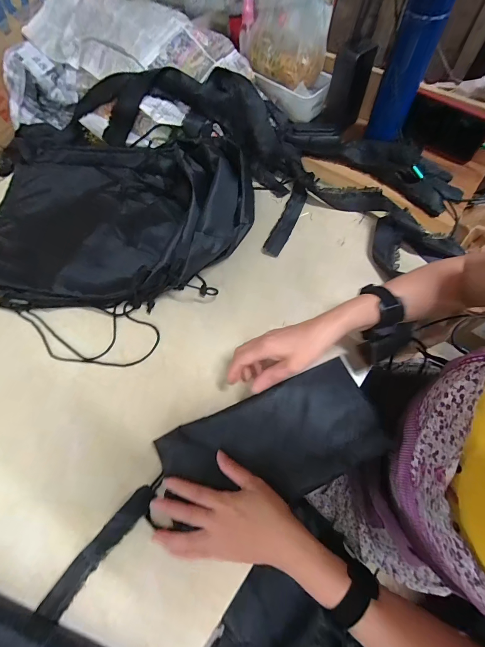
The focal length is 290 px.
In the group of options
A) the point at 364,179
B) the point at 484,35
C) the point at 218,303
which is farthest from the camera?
the point at 484,35

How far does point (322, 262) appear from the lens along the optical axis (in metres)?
0.49

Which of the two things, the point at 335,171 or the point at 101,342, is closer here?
the point at 101,342

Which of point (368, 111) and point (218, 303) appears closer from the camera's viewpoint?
point (218, 303)

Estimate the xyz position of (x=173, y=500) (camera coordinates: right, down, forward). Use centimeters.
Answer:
(-8.1, 21.0, 35.0)

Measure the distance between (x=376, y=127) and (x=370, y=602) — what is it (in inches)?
28.90

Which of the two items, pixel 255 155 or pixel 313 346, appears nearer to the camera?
pixel 313 346

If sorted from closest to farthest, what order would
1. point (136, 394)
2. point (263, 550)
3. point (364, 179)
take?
point (263, 550) → point (136, 394) → point (364, 179)

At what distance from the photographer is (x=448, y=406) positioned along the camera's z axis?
0.26 meters

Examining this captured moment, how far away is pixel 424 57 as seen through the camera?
1.445 feet

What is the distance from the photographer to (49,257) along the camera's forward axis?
507 millimetres

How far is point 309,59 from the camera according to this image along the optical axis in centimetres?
51.2

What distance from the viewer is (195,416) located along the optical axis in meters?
0.40

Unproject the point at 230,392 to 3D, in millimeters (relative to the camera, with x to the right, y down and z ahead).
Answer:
(-17, 97, 417)

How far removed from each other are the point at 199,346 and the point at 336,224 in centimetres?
32.1

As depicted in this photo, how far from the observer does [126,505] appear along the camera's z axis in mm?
366

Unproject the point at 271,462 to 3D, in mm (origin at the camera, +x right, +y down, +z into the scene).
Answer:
(36, 173, 365)

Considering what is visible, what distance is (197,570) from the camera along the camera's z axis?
0.34 m

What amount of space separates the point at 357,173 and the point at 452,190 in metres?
0.16

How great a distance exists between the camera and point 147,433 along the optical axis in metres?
0.39

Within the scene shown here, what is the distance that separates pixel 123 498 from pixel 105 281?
0.31m

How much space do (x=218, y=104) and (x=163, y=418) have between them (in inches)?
21.14

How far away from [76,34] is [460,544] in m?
0.89
